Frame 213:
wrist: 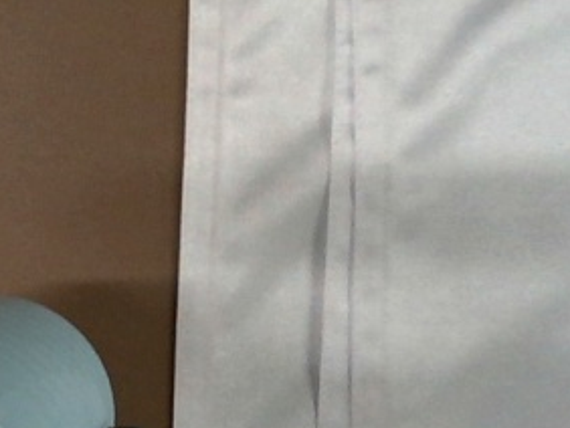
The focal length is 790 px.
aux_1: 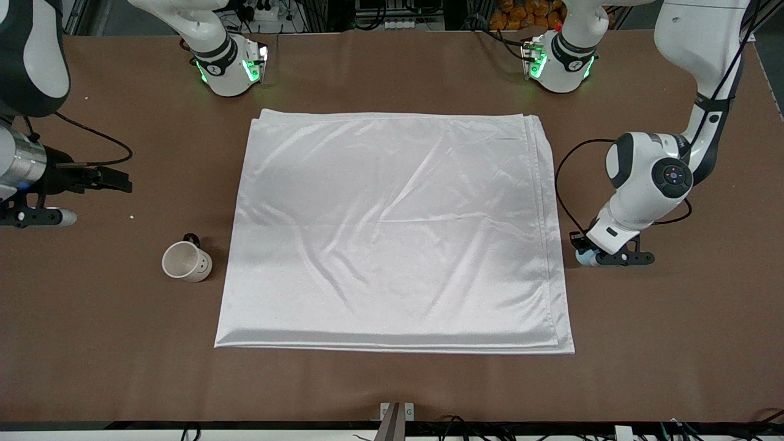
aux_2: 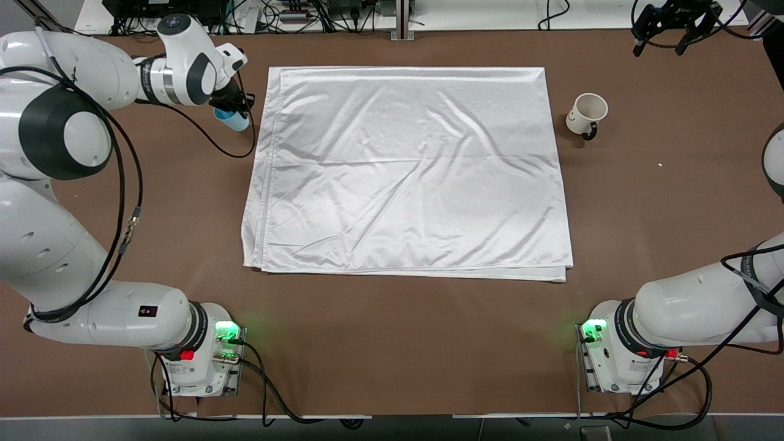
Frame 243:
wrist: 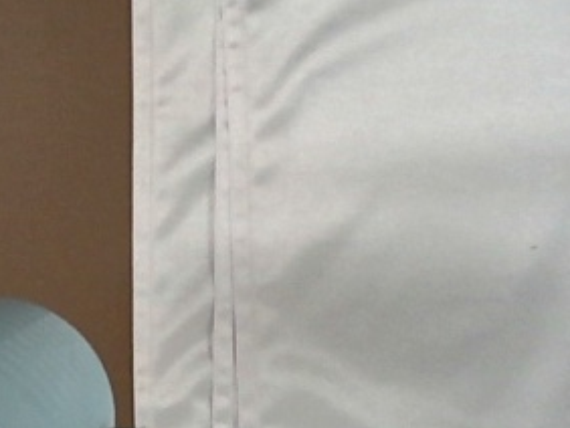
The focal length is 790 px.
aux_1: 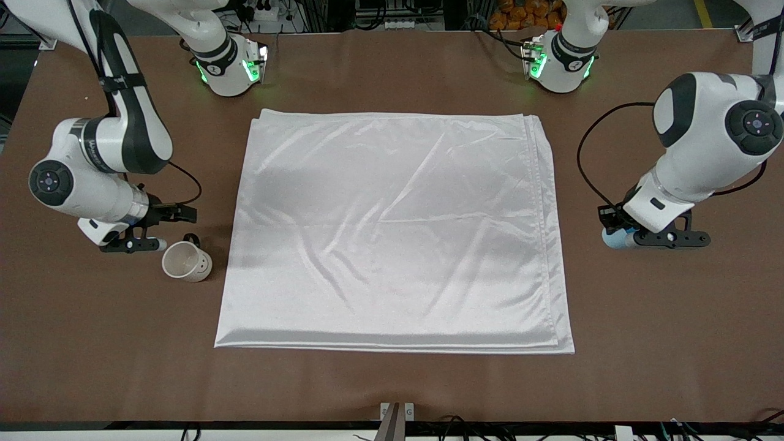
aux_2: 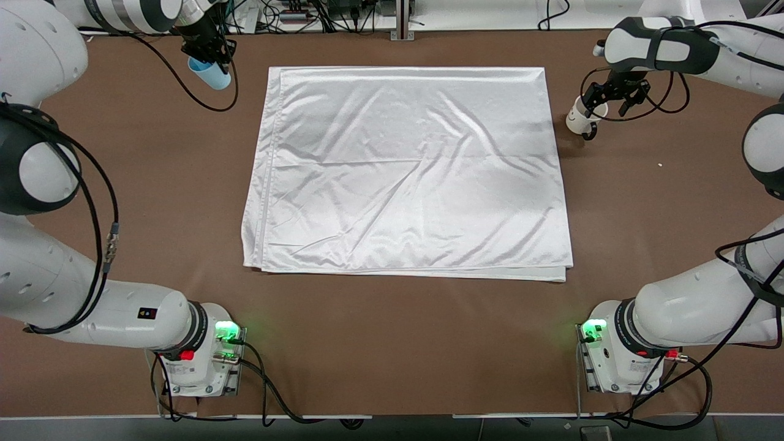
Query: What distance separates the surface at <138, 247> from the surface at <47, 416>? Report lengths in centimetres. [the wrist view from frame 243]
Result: Looks like 28.2 centimetres.
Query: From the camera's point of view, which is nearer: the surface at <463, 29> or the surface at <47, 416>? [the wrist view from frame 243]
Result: The surface at <47, 416>, it seems.
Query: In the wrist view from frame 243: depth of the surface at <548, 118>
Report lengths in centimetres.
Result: It's about 44.4 centimetres away.
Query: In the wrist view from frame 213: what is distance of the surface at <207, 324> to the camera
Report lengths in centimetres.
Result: Roughly 24.1 centimetres.
